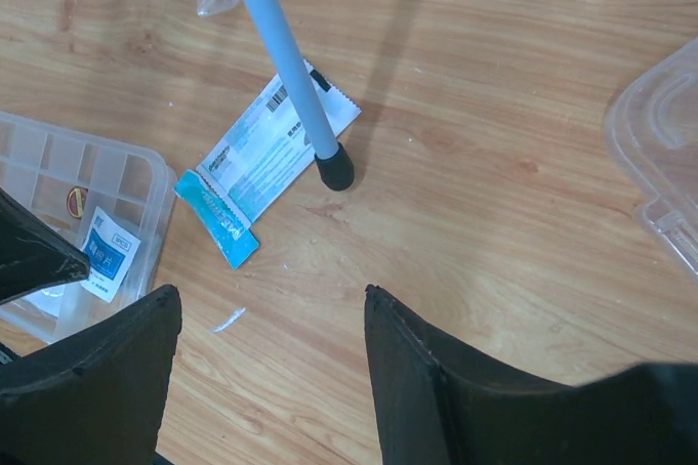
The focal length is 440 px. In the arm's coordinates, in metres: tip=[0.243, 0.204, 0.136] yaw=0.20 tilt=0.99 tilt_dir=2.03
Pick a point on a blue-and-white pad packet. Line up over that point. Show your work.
Blue-and-white pad packet: pixel (257, 159)
Going straight down, the gripper lands at: (352, 285)
Offset right in the image ≈ -0.061 m
Offset up in the image ≈ 0.082 m
Image right, in the arm's axes = (cos(yaw), sin(yaw)) = (cos(0.20), sin(0.20)) = (0.980, 0.199)
Image up, in the arm's axes = (-sin(yaw), cos(yaw)) = (-0.199, 0.980)
Move = offset right × image right + offset up × image up = -0.061 × (0.980, 0.199) + 0.082 × (-0.199, 0.980) = (-0.076, 0.068) m
New position = tip + move = (0.243, 0.204) + (-0.076, 0.068) = (0.167, 0.272) m
Distance to move = √((-0.076)² + 0.068²) = 0.102 m
Lined up before moving (within 0.02 m)? 0.102 ≥ 0.02, so no
